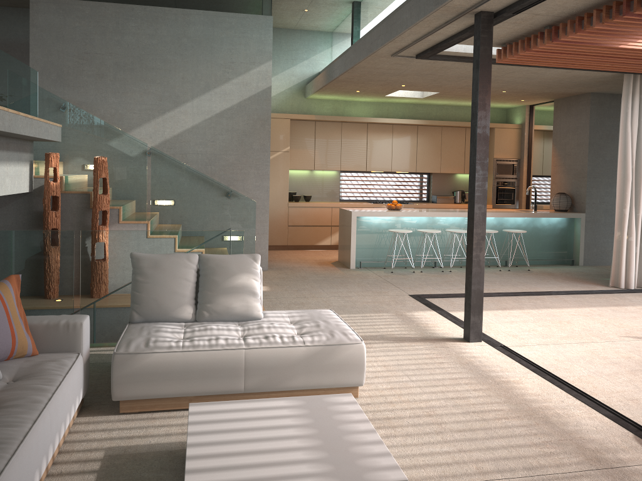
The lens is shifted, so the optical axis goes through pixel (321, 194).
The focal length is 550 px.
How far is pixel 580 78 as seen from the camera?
26.5 ft

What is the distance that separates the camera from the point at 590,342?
5145 mm

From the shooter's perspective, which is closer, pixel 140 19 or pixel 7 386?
pixel 7 386

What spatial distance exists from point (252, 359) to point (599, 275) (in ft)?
22.9

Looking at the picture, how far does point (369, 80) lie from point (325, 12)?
1.90 m

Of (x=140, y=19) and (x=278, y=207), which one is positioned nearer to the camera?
(x=140, y=19)

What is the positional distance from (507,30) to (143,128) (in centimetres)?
503

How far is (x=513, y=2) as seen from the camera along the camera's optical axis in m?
4.60

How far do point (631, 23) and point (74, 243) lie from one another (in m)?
6.05

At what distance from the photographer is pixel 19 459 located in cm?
216

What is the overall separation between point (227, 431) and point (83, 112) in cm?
493

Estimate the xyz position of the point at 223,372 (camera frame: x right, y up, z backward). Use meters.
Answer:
(-0.60, -1.11, -3.43)

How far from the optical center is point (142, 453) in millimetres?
2915

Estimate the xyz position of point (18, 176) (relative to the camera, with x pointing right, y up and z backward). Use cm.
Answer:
(-317, 19, -580)

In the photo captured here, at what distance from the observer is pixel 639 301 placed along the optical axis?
6904 millimetres

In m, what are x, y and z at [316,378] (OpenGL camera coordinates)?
(-0.03, -1.19, -3.56)

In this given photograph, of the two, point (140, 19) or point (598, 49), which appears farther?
point (140, 19)

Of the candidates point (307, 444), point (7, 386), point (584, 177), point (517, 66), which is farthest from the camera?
point (584, 177)

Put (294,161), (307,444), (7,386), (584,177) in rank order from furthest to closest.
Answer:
(294,161) > (584,177) > (7,386) > (307,444)

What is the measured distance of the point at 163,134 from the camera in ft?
26.1

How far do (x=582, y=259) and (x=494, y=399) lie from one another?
6.63 meters

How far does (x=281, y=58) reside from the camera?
10.9 m

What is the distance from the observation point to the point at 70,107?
21.1 feet
